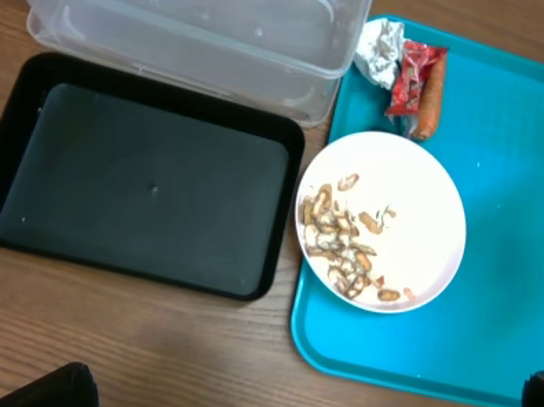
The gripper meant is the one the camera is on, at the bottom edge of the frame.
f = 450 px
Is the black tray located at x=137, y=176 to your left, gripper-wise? Yes
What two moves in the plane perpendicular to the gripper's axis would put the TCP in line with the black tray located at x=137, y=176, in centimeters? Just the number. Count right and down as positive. [-17, 7]
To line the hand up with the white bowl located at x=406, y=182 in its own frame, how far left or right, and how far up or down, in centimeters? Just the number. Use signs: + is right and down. [10, 9]
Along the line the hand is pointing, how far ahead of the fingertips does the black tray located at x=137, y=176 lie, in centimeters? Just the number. 35
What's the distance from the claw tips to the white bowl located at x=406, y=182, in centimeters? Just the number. 40
